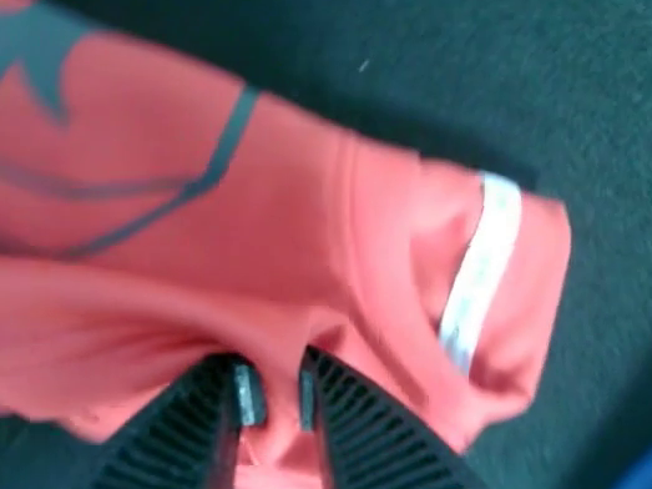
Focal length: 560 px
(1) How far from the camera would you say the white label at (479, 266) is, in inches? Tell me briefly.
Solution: Around 6.0 inches.
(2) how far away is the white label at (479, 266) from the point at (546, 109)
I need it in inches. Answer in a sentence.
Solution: I'd say 2.1 inches.
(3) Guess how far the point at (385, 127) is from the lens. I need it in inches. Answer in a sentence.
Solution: It's about 6.4 inches away.
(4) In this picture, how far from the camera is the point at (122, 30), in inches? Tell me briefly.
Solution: Close to 5.8 inches.
